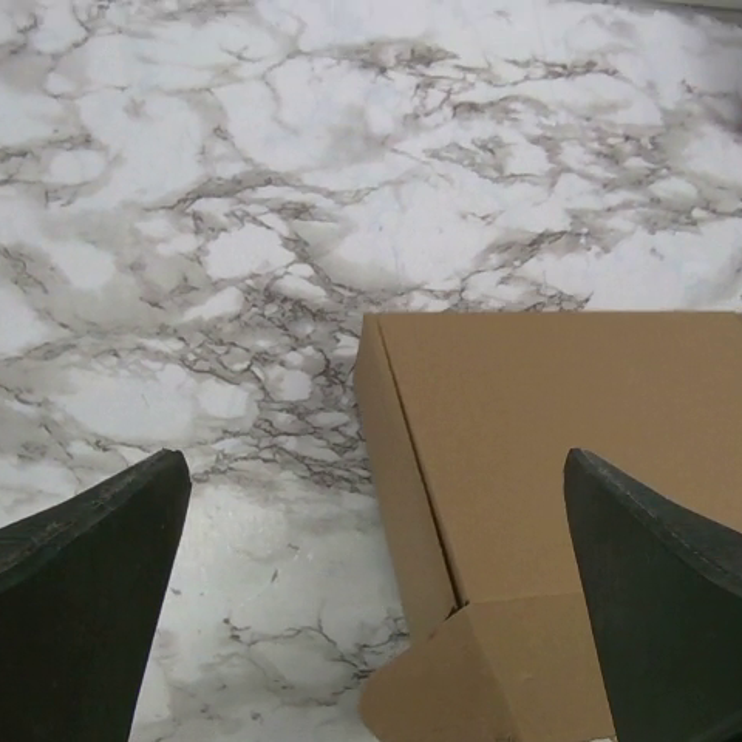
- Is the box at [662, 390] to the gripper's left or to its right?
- Right
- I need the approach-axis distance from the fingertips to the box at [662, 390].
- About 0.16 m
